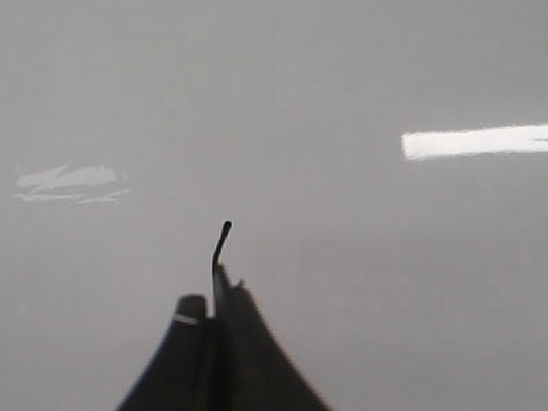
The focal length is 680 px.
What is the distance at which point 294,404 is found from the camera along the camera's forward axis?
0.266 feet

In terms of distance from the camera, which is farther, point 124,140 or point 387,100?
point 124,140

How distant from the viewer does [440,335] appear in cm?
36.9

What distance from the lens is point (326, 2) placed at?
379 millimetres

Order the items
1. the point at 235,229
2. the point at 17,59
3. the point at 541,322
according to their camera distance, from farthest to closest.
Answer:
the point at 17,59
the point at 235,229
the point at 541,322

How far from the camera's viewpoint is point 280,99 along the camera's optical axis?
386 mm

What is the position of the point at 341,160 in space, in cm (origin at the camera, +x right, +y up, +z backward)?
(3.7, 2.5, -37.8)

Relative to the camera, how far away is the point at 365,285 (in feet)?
1.236

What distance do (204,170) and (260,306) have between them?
84 millimetres

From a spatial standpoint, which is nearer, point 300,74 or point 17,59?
point 300,74

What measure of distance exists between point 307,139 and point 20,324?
221 millimetres

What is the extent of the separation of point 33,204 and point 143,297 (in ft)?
0.316

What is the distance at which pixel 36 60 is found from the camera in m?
0.429

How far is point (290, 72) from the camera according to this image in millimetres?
385

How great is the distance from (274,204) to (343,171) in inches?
1.70

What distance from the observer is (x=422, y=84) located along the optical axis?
0.366 meters

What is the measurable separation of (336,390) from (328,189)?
4.28 inches

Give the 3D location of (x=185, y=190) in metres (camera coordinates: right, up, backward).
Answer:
(-0.052, 0.008, -0.402)

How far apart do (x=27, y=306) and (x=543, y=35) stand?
1.107ft

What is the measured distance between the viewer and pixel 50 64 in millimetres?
426

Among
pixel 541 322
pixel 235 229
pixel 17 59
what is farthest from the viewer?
pixel 17 59

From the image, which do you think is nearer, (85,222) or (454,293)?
(454,293)

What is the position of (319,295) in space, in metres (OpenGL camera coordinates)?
(0.025, -0.049, -0.384)
